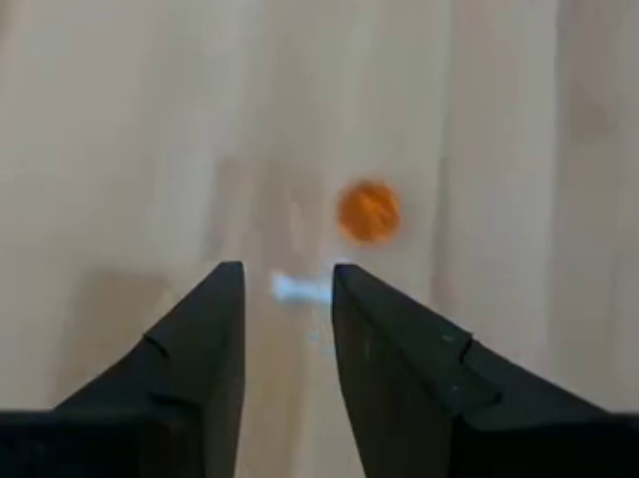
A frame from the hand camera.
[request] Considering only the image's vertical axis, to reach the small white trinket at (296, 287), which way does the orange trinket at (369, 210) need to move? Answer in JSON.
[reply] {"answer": "down"}
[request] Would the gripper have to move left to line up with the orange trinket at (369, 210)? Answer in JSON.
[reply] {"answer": false}
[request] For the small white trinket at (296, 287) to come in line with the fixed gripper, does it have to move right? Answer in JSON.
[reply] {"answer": false}
